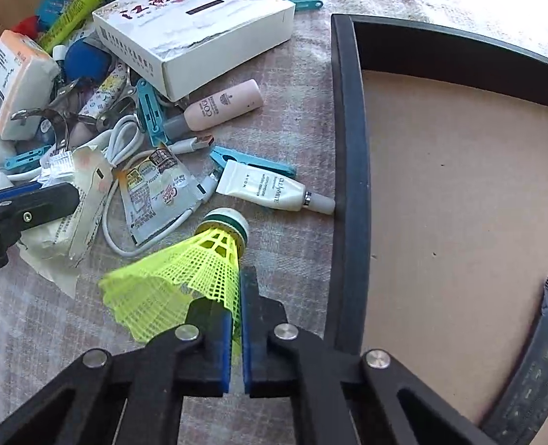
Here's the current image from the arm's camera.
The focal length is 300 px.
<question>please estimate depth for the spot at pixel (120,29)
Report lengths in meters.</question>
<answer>Looks like 0.155 meters.</answer>
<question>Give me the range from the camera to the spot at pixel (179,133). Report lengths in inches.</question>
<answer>The camera is 7.7 inches from the spot at pixel (179,133).</answer>
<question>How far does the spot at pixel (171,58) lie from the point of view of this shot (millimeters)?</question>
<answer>That's 146 millimeters.</answer>
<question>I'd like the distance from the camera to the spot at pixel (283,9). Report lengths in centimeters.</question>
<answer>18.1 centimeters from the camera.</answer>
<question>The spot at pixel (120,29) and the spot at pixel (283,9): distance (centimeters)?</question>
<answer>About 12.0 centimeters.</answer>
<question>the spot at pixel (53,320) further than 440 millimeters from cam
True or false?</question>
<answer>false</answer>
